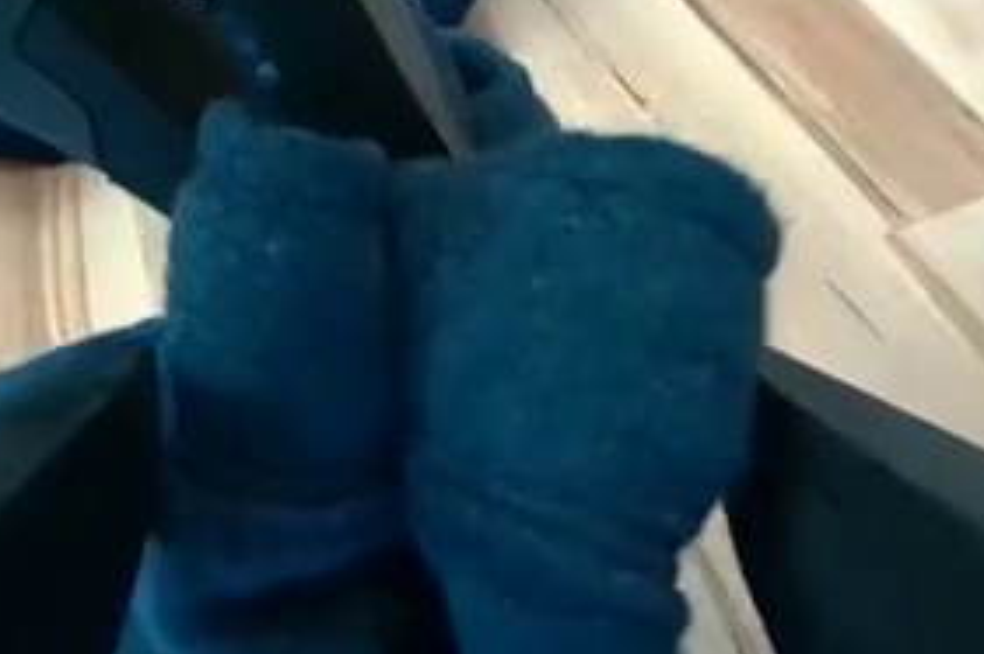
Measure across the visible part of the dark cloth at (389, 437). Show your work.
Physical size ≈ 4.6 cm
Opposite edges: (166, 419), (735, 465)
Apparent size = sqrt((735 - 166)^2 + (465 - 419)^2) = 571 px
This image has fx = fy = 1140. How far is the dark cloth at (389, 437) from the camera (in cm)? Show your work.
Depth = focal length * physical size / apparent size = 1140 * 4.6 / 571 = 9.2 cm
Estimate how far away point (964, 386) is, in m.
0.243
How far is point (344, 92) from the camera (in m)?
0.109
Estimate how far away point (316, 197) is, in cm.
9.3
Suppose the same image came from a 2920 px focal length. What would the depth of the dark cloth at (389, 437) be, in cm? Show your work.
Depth = focal length * physical size / apparent size = 2920 * 4.6 / 571 = 23.5 cm
